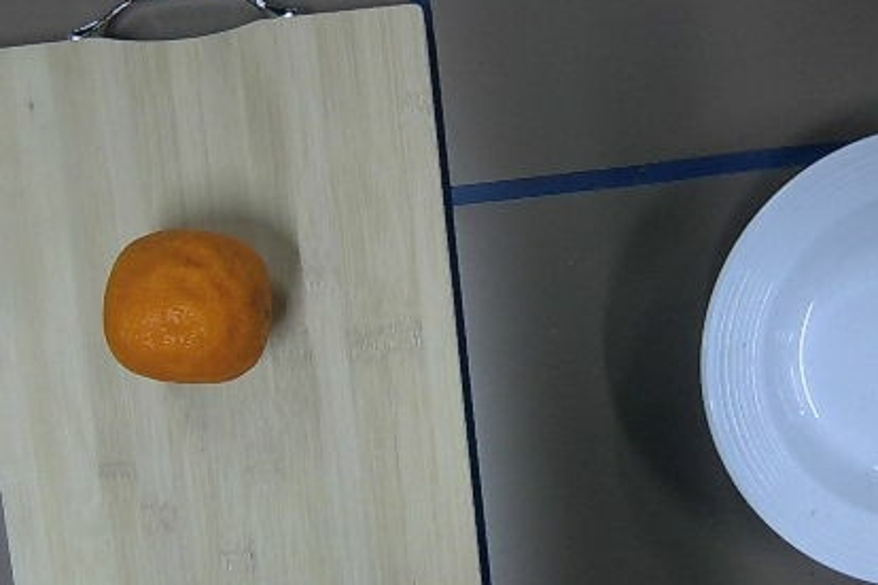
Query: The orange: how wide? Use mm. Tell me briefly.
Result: Roughly 75 mm.
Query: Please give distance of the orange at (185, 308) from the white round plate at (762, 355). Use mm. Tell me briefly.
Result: Looks like 270 mm.
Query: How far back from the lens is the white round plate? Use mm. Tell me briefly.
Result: Roughly 472 mm.
